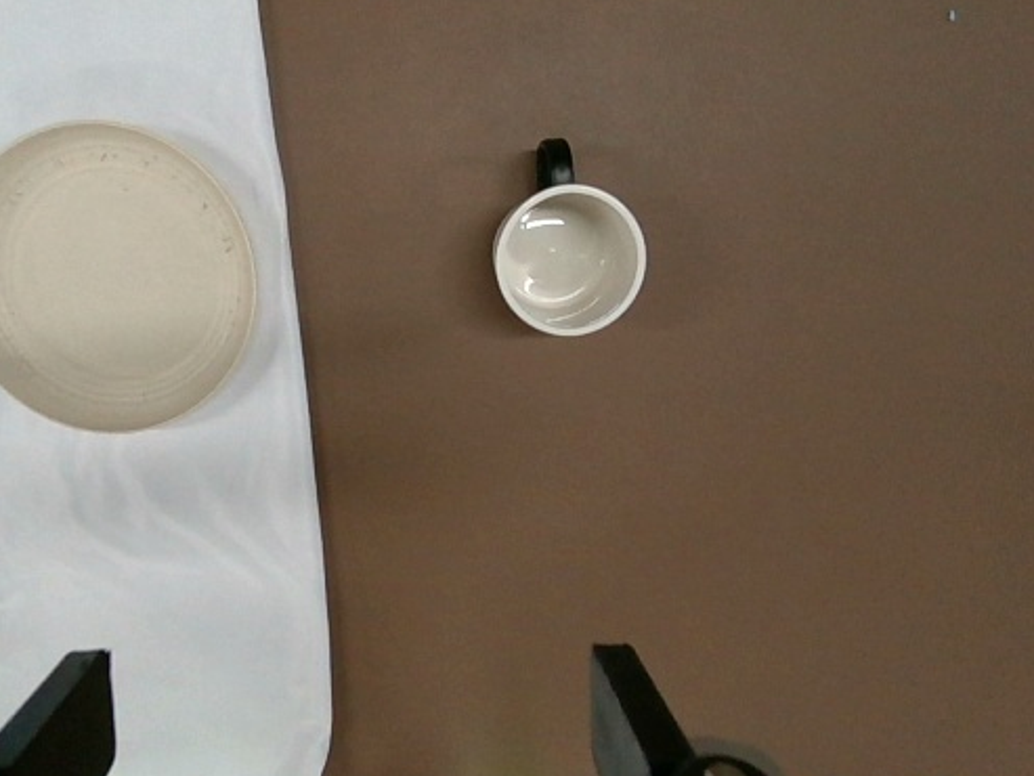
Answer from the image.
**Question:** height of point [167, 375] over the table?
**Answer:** approx. 16 millimetres

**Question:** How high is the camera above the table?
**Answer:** approx. 607 millimetres

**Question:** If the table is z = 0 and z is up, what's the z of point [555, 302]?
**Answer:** approx. 0 millimetres

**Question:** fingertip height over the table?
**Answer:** approx. 459 millimetres

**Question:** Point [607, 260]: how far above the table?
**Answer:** approx. 18 millimetres

